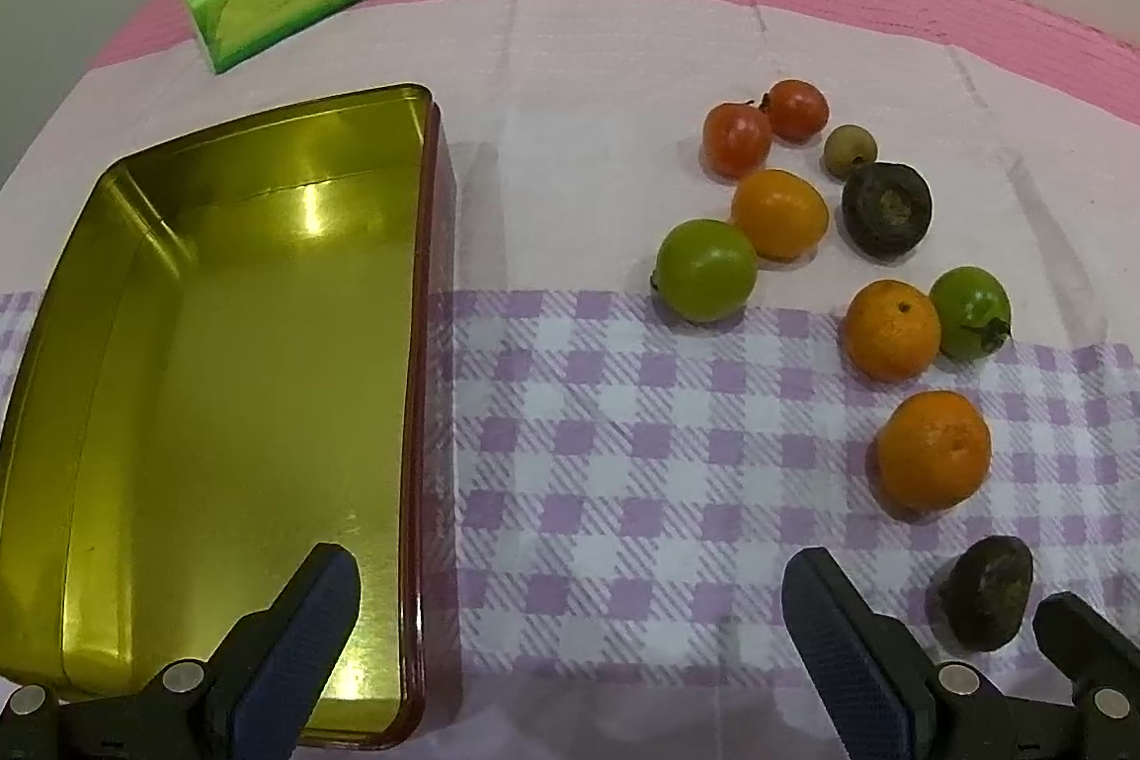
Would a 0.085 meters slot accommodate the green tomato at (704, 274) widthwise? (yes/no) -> yes
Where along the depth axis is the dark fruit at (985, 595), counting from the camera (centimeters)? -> approx. 15 centimeters
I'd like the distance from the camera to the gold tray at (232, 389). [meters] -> approx. 0.21 meters
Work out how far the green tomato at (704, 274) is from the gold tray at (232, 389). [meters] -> approx. 0.18 meters
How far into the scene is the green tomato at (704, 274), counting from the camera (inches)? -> approx. 8 inches
